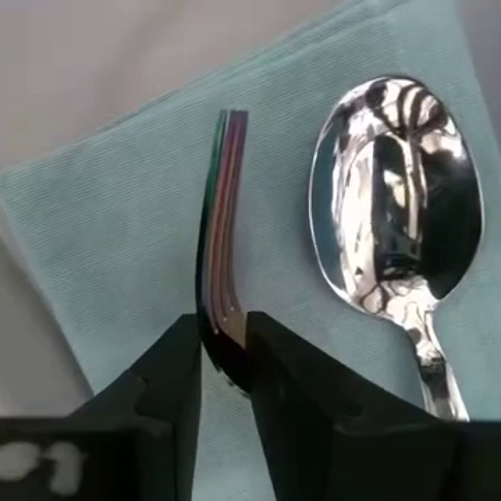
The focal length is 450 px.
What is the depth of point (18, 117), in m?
0.115
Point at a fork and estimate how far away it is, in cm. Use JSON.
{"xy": [221, 319], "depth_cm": 10.3}
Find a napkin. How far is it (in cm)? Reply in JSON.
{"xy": [144, 251], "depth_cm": 11.8}
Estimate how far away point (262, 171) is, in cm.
10.8
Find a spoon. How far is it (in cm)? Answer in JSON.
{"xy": [395, 196], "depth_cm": 10.3}
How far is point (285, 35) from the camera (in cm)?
11.0
